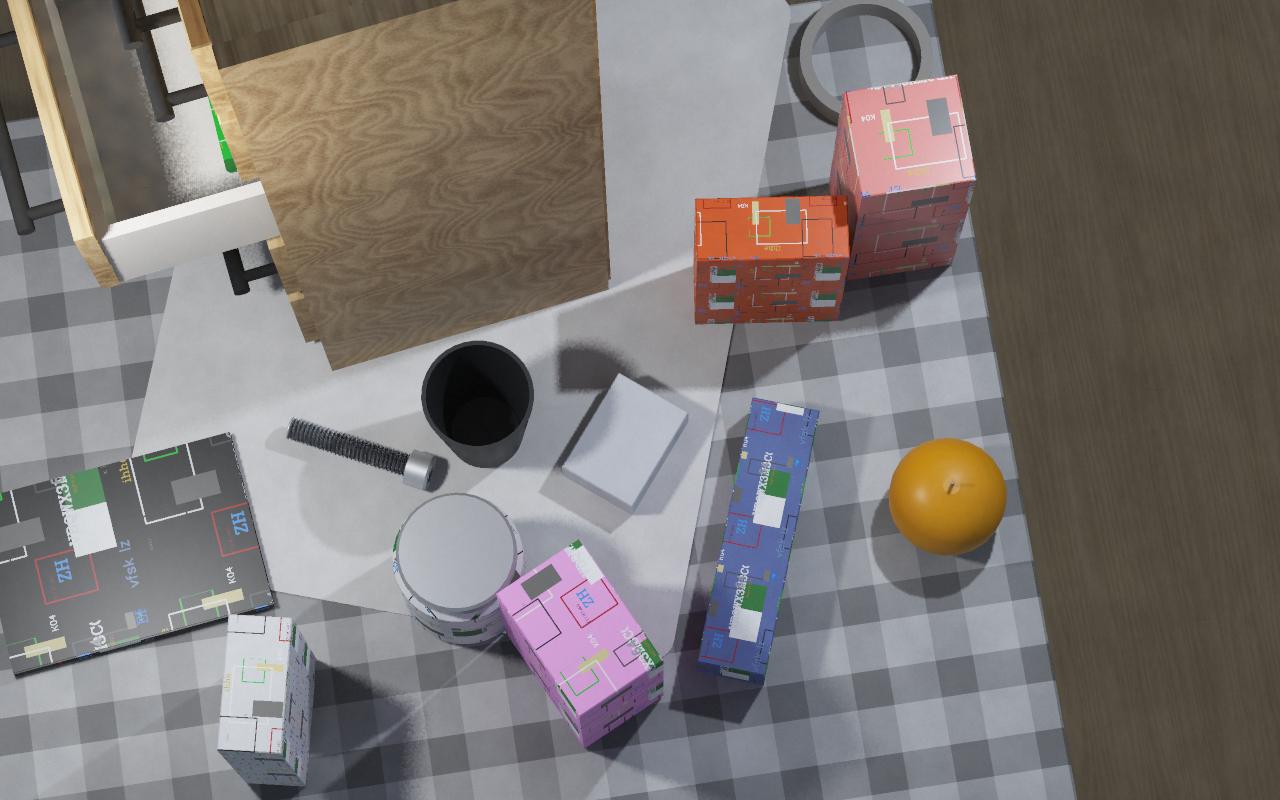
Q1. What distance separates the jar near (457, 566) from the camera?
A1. 233 centimeters

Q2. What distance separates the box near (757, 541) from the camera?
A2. 241 centimeters

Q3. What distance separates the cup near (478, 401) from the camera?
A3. 247 centimeters

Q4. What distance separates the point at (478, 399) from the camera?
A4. 247 centimeters

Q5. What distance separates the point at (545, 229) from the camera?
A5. 231 centimeters

